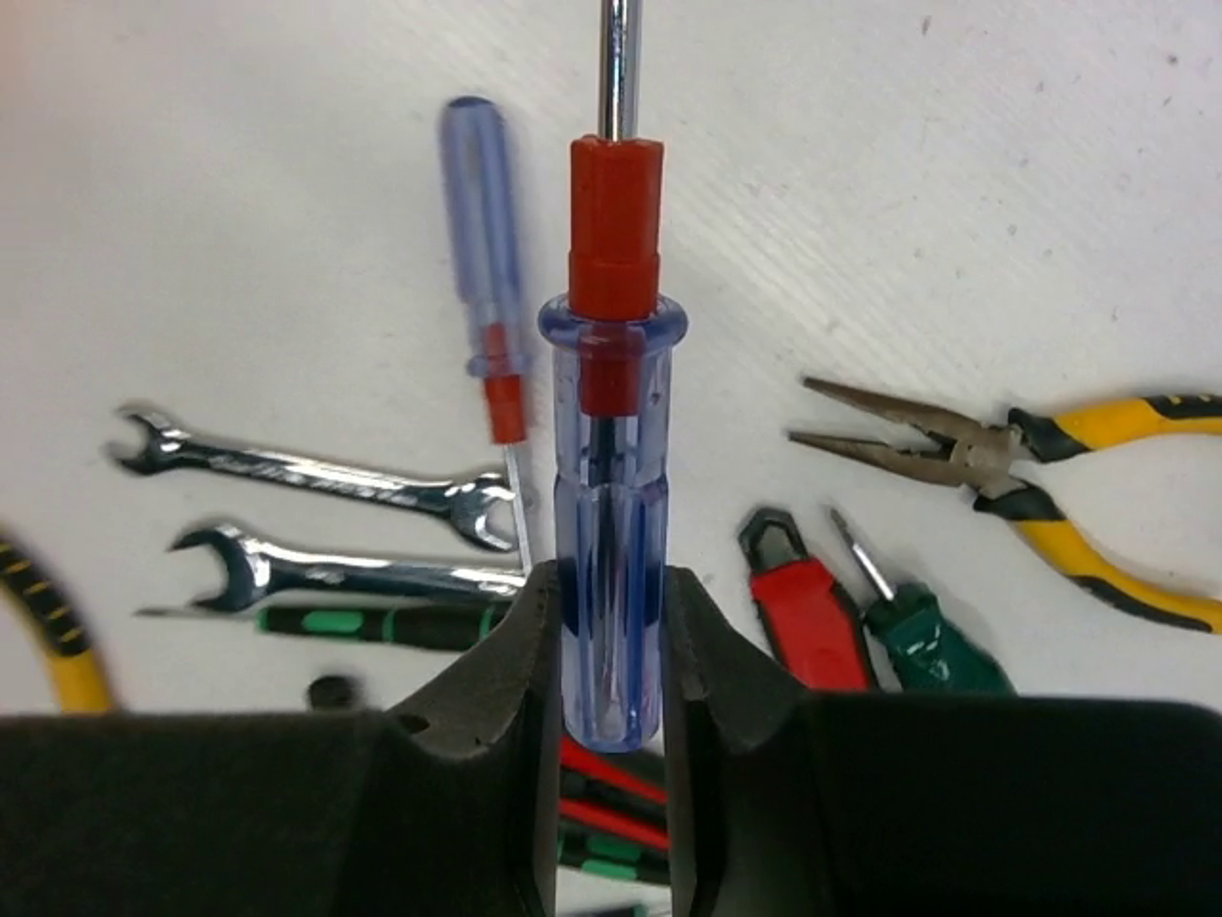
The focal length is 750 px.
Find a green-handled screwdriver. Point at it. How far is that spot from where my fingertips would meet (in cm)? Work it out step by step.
Where the fingertips would meet: at (610, 581), depth ~ 14.9 cm
Green-handled screwdriver: at (930, 654), depth ~ 24.2 cm
Forward = object depth - fingertip depth = 24.2 - 14.9 = 9.3 cm
Right of the fingertips ~ 10.2 cm
Down from the fingertips ~ 3.8 cm
Total distance = sqrt(forward**2 + right**2 + down**2) = sqrt(9.3**2 + 10.2**2 + 3.8**2) = 14.3 cm
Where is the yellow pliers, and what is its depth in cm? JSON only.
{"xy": [974, 453], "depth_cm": 23.9}
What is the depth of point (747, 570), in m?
0.261
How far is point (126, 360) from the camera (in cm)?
25.1
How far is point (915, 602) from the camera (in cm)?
24.4
